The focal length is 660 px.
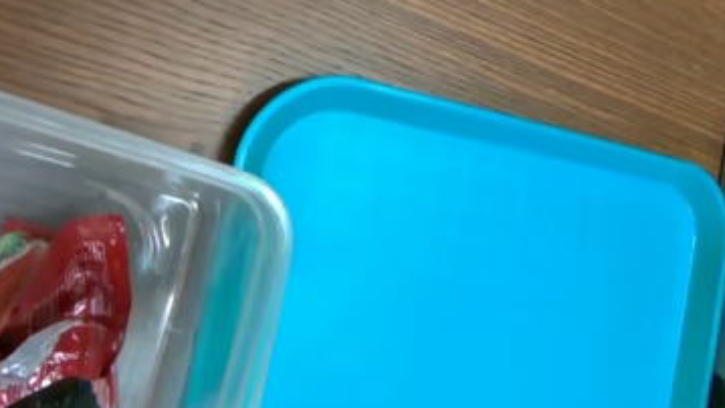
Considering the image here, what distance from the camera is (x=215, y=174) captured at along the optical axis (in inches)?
7.25

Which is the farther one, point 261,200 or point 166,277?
point 166,277

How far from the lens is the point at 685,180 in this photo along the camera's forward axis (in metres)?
0.377

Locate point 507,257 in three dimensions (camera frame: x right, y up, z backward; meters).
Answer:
(0.077, -0.028, -0.344)

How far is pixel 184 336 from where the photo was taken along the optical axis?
280mm

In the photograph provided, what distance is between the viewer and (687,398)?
38.7cm

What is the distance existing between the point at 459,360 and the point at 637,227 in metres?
0.135

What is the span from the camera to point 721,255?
0.382 m

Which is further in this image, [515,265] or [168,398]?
[515,265]

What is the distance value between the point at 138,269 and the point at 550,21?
241 millimetres

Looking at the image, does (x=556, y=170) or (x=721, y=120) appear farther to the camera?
(x=721, y=120)

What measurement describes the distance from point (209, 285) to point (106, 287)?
0.152ft

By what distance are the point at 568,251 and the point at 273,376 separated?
0.171 metres

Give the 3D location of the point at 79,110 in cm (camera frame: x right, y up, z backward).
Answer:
(-11.2, 3.8, -27.0)

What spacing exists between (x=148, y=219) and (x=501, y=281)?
7.00 inches

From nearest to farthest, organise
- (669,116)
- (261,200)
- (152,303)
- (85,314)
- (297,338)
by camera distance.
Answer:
1. (261,200)
2. (85,314)
3. (152,303)
4. (297,338)
5. (669,116)

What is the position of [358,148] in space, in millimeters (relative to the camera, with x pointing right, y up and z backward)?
(-1, 26, -310)

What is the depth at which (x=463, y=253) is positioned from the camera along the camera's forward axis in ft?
1.097

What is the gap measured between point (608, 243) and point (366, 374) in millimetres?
159

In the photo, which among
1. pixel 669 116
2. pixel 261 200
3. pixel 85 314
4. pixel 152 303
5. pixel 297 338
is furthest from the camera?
pixel 669 116

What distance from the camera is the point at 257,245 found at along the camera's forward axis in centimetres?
19.4

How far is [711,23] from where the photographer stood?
389 mm

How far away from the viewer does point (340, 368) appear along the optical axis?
0.314 metres
